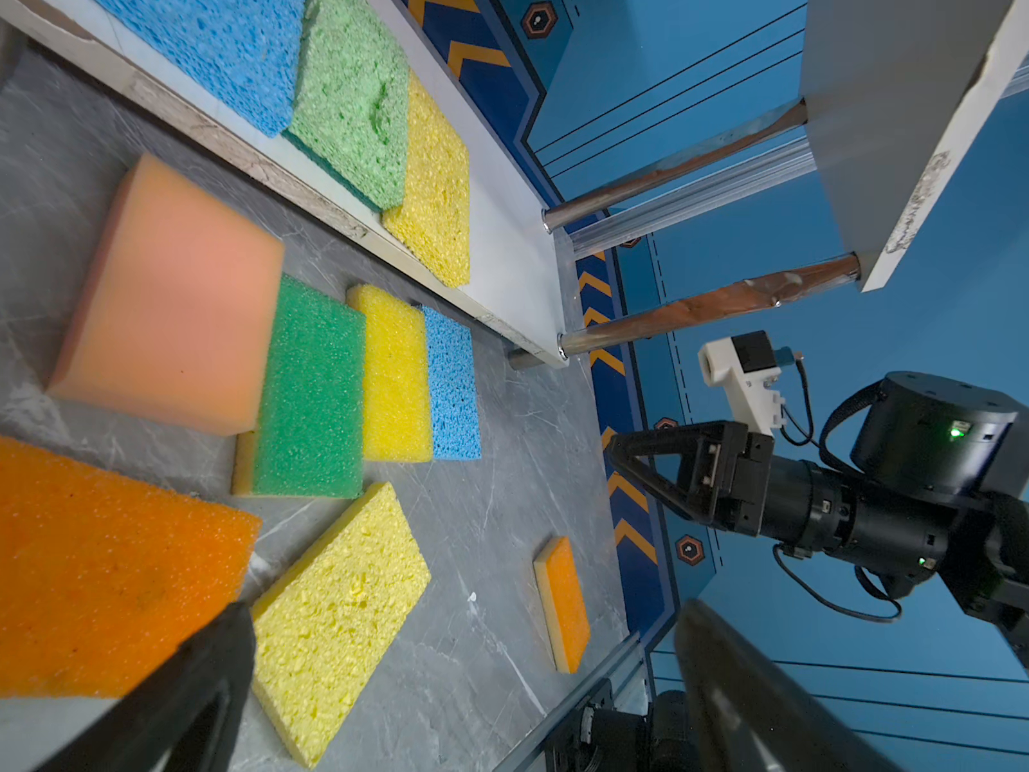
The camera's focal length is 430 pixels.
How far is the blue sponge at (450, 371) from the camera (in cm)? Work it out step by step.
Real span ~ 12.0 cm
Endpoints: (446, 316), (458, 460)
Apparent span = sqrt((458 - 446)**2 + (460 - 316)**2) = 144 px
Depth = focal length * real span / apparent span = 430 * 12.0 / 144 = 35.8 cm
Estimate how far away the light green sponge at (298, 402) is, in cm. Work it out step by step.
Real span ~ 11.4 cm
Endpoints: (297, 495), (301, 283)
Apparent span = sqrt((301 - 297)**2 + (495 - 283)**2) = 212 px
Depth = focal length * real span / apparent span = 430 * 11.4 / 212 = 23.1 cm
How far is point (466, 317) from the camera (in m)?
0.46
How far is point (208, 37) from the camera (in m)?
0.17
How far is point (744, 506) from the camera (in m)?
0.29
